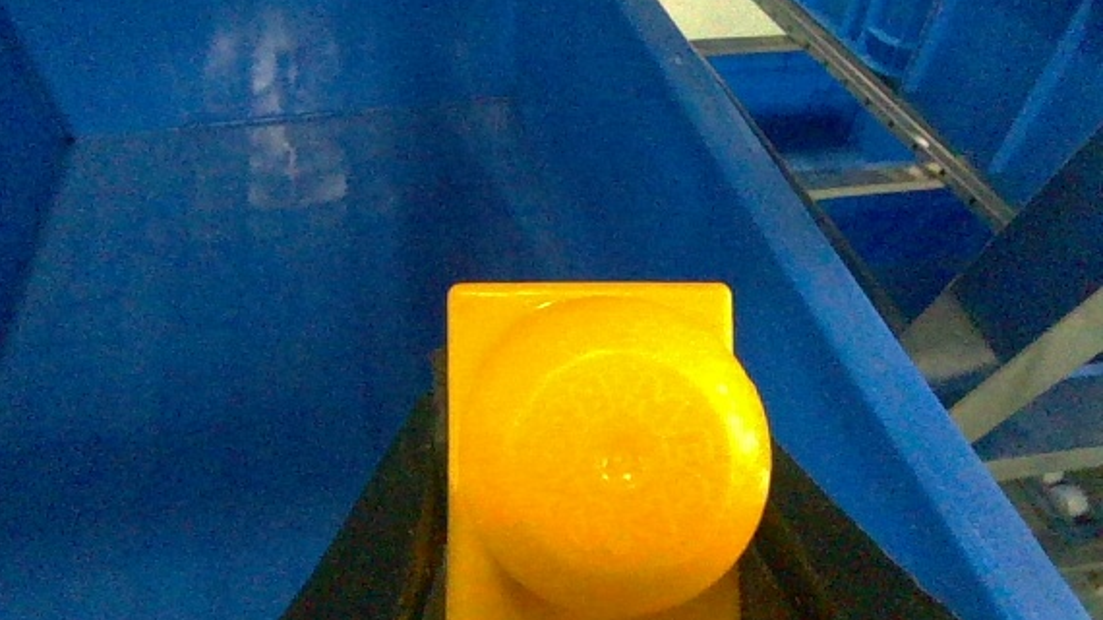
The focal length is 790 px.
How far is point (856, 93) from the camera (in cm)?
68.2
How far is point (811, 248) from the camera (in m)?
0.223
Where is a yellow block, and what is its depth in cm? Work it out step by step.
Location: (610, 448)
Endpoints: (449, 489), (767, 489)
Span in pixels = 767 - 449 = 318 px
Real span ≈ 2.8 cm
Depth = focal length × real span / span in pixels = 790 × 2.8 / 318 = 7.0 cm
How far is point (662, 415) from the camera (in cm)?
6.5
